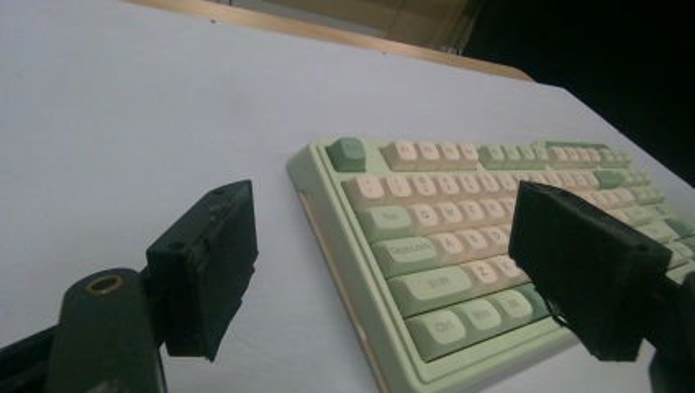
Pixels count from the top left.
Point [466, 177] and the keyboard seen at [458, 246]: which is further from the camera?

Point [466, 177].

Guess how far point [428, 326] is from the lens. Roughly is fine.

Around 14 cm.

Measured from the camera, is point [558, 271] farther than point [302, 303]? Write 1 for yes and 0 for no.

0

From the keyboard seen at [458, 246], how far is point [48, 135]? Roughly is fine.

Around 22 cm.

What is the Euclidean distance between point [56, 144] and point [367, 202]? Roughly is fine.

Around 16 cm.

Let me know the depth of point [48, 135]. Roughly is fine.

Around 18 cm.

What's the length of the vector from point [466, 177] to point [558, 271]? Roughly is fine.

Around 15 cm.

